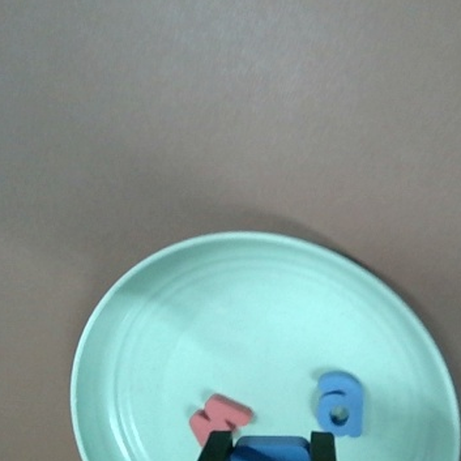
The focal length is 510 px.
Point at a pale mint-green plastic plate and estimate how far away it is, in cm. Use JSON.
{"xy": [238, 315], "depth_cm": 26.6}
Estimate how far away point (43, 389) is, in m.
0.30
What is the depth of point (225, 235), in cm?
23.3
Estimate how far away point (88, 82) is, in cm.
25.7
